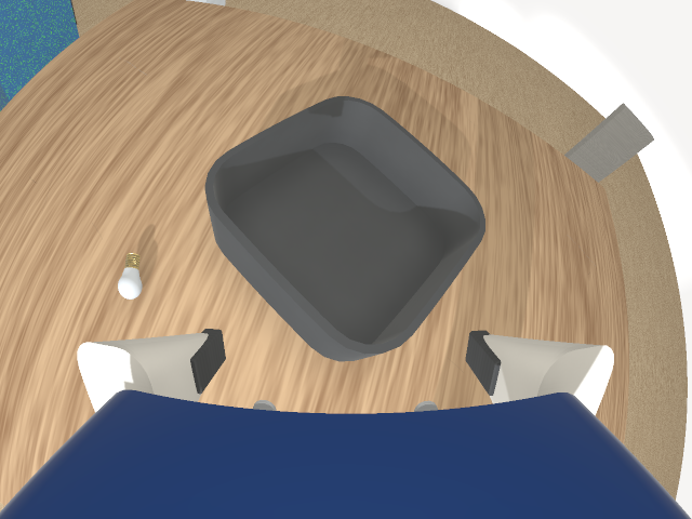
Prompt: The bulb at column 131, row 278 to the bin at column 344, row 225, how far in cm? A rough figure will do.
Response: 21

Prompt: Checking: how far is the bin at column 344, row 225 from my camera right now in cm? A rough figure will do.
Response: 32

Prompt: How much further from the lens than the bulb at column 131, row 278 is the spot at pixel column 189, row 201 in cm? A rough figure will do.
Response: 6

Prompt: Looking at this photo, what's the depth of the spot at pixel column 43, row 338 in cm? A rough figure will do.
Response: 20

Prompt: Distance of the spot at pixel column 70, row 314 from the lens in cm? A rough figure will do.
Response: 21

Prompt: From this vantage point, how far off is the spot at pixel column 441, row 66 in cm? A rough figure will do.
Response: 233

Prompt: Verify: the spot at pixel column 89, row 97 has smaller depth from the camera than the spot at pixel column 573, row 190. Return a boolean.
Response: True

